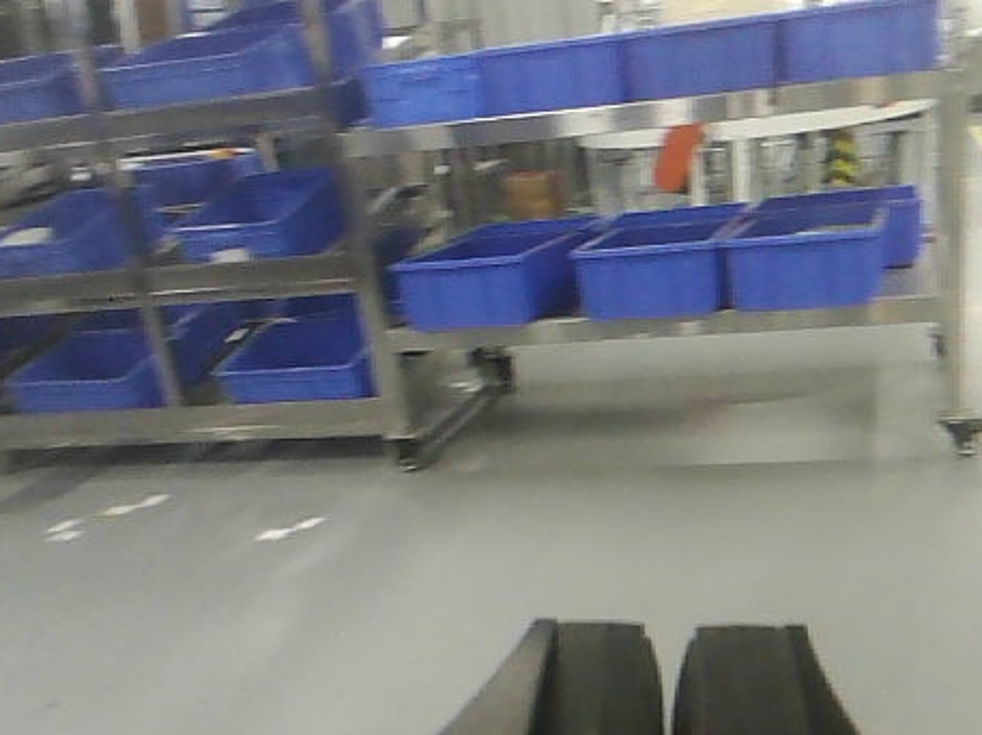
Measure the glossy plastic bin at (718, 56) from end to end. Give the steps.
Physical size ≈ 31.6 cm
Edge pixels: (627, 67), (774, 50)
Size in the image = √((774 - 627)² + (67 - 50)²) = 148 px
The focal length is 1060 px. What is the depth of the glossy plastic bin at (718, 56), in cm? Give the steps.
Distance = focal length × physical size / size in the image = 1060 × 31.6 / 148 = 226.3 cm
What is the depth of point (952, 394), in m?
2.542
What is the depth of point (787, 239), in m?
2.369
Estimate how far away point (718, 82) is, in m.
2.296
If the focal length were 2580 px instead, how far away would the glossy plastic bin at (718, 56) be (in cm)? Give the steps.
Distance = focal length × physical size / size in the image = 2580 × 31.6 / 148 = 550.9 cm
